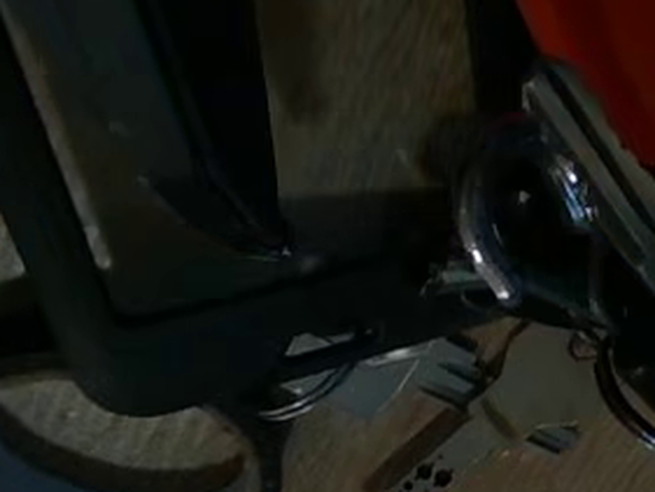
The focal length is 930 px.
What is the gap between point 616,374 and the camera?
128 mm

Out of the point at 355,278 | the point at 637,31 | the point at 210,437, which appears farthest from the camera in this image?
the point at 210,437

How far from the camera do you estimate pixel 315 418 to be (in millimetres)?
156

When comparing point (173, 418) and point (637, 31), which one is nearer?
point (637, 31)

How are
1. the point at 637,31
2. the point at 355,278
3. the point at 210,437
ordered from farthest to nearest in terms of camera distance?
the point at 210,437
the point at 355,278
the point at 637,31

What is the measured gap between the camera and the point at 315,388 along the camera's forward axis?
14.6 cm

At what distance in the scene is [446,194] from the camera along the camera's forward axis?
0.428 ft

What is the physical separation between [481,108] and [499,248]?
1.9 cm

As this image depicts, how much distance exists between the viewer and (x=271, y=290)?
0.130 meters

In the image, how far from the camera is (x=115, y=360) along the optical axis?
0.423ft

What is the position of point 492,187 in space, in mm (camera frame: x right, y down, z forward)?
(21, -7, 119)

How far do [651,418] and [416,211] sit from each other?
0.052 metres

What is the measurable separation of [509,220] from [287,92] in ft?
0.108

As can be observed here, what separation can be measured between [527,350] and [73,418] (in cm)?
7.3

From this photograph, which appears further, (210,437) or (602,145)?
(210,437)

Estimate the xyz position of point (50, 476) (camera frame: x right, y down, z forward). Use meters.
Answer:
(-0.045, 0.038, 0.156)

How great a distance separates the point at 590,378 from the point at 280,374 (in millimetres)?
51

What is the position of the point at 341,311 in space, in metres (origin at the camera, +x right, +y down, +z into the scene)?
(0.002, 0.009, 0.132)

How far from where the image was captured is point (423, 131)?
126 mm

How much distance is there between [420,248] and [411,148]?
0.014 m

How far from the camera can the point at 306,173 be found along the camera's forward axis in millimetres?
129

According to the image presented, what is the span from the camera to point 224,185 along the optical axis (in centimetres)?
8.7

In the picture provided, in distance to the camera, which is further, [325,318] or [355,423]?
[355,423]
